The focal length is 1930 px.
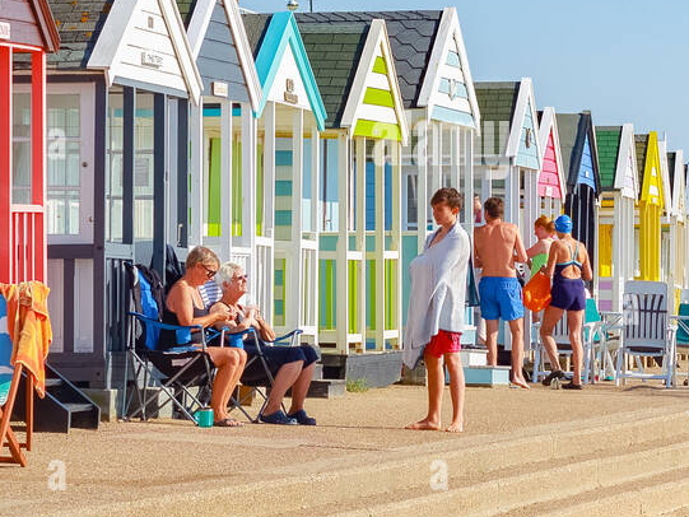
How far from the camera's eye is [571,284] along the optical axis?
18.3 meters

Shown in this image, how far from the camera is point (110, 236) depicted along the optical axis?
14567 millimetres

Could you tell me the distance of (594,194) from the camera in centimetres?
2784

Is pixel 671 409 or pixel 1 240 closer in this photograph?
pixel 1 240

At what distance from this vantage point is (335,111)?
18.2m

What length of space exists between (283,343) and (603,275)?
56.1ft

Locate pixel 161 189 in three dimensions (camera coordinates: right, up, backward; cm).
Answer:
(-133, 50, -1409)

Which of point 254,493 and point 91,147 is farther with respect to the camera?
point 91,147

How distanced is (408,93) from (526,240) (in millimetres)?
4048

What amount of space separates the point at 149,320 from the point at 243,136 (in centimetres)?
358

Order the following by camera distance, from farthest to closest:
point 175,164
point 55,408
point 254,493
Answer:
point 175,164 > point 55,408 > point 254,493

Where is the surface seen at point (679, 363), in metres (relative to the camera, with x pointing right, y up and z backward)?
(4.63, -1.45, -26.56)

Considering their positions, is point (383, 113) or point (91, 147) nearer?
point (91, 147)

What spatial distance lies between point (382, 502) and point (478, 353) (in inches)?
439

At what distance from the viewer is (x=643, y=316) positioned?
910 inches

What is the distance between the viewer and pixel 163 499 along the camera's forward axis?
26.8 ft

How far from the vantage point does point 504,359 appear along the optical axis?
21.1 meters

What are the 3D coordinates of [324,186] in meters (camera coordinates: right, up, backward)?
(-0.21, 0.76, -20.32)

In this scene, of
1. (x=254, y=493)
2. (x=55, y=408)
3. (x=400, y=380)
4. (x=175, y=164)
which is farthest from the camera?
(x=400, y=380)

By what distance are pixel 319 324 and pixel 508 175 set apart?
15.0 ft

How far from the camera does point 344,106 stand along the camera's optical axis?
59.5 ft

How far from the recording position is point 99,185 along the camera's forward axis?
13089 mm

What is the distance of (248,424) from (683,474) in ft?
9.57
